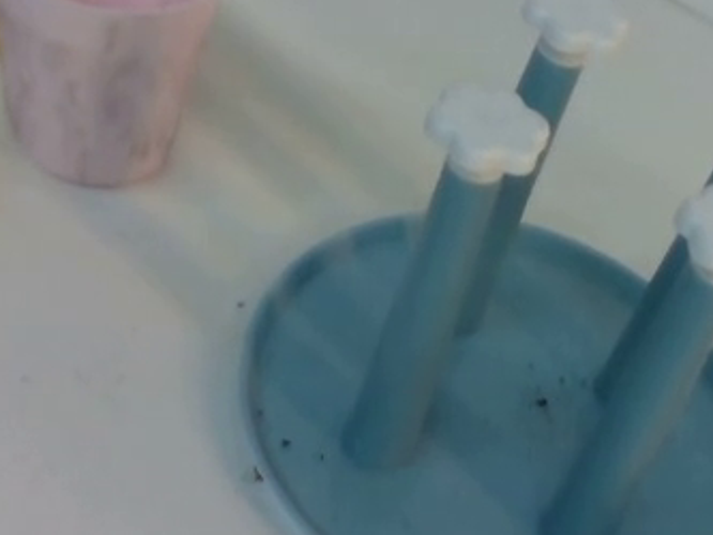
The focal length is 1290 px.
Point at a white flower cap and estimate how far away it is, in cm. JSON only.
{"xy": [491, 135], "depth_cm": 32.6}
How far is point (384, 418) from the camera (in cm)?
40.2
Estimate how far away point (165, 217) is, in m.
0.474
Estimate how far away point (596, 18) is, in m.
0.379
